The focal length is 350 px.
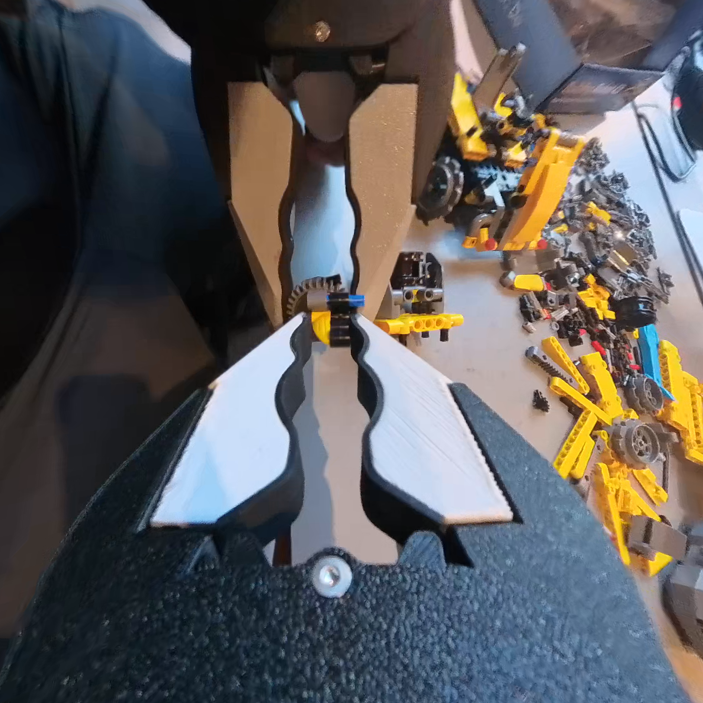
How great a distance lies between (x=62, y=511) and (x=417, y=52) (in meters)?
0.276

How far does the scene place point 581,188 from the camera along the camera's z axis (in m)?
0.415

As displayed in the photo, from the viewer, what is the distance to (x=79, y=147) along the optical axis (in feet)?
0.811

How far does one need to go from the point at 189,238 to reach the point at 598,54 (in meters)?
0.472

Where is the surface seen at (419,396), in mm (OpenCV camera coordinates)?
(18, 12, 94)

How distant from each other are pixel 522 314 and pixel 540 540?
0.876ft

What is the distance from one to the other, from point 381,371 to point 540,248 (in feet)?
0.836

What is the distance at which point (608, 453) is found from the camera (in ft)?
0.951

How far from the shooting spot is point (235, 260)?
0.316m

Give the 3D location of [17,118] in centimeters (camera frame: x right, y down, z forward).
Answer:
(-18.3, -12.7, 18.2)

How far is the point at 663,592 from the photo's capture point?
0.282m

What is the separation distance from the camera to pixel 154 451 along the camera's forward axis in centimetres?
7.4

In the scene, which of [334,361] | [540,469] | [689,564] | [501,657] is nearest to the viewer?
[501,657]

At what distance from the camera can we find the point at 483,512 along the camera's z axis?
0.066 metres

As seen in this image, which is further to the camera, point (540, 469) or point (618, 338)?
point (618, 338)

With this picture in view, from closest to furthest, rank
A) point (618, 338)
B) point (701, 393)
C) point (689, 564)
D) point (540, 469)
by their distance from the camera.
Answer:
point (540, 469) < point (689, 564) < point (618, 338) < point (701, 393)

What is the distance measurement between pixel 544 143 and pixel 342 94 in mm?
152

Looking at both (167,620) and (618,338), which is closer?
(167,620)

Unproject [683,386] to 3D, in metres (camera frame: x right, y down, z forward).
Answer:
(0.323, 0.035, 0.359)

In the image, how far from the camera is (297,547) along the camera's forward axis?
0.163m

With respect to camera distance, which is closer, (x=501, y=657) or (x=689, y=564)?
(x=501, y=657)

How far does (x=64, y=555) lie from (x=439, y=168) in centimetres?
27.3

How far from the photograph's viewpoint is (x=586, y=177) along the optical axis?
0.430m
